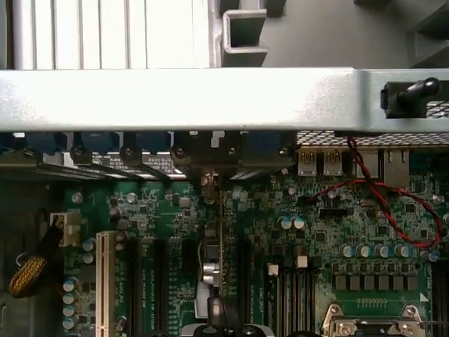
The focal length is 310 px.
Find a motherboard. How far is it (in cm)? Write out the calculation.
Position in the image: (322, 267)
Edges: (65, 261), (432, 277)
Apparent size = sqrt((432 - 65)^2 + (277 - 261)^2) = 367 px
Actual size: about 27.4 cm
Depth = focal length * actual size / apparent size = 310 * 27.4 / 367 = 23.1 cm
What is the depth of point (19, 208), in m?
0.191
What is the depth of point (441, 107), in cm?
8.1
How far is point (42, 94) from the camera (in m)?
0.082
